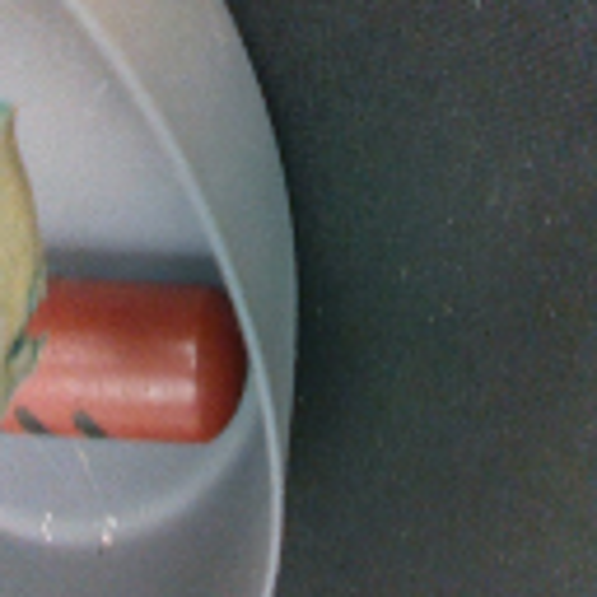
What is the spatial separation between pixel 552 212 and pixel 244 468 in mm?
64

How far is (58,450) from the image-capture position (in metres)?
0.125

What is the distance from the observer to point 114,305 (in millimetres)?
98

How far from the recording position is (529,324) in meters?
0.105

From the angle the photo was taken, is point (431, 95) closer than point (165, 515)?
Yes

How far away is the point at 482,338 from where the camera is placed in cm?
10.6

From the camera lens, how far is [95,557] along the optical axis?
129 millimetres

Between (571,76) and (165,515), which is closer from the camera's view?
(571,76)

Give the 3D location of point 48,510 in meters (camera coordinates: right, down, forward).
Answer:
(-0.057, 0.035, 0.131)

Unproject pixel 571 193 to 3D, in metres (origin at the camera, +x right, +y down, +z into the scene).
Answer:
(0.046, -0.014, 0.096)

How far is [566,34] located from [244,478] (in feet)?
0.253

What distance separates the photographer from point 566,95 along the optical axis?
9.0 centimetres

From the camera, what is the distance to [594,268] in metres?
0.102

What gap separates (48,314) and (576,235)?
0.299 ft

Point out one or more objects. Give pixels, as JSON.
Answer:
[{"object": "reddish-brown sausage", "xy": [128, 361]}]

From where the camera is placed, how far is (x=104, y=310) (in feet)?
0.320

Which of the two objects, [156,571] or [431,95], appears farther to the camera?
[156,571]
